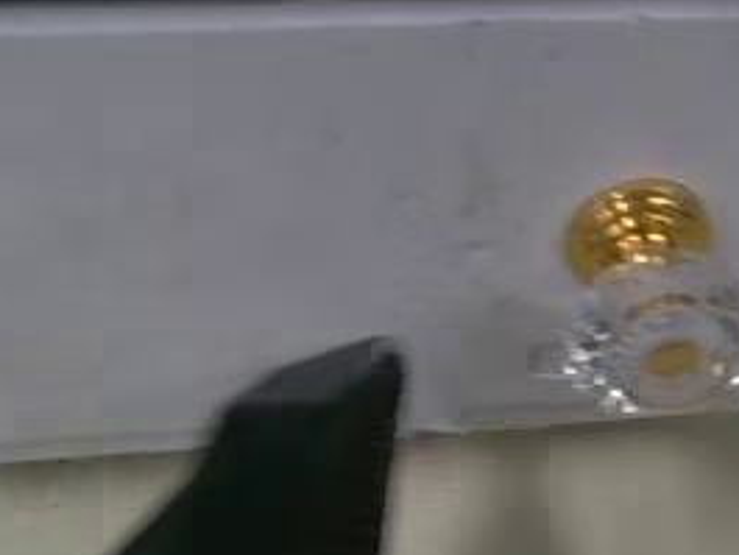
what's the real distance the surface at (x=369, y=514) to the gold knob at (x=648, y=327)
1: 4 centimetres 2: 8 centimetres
1
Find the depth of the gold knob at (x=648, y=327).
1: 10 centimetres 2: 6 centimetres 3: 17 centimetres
1
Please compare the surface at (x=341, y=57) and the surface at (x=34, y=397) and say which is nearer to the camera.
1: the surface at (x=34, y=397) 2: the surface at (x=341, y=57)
2
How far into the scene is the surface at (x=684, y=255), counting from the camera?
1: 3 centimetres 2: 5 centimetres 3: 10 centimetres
3
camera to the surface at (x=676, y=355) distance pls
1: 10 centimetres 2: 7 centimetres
1
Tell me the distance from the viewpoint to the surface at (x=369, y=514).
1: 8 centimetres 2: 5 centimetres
1
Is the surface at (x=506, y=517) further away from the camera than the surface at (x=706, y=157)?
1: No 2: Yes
2
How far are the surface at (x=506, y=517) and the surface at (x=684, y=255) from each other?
4 centimetres
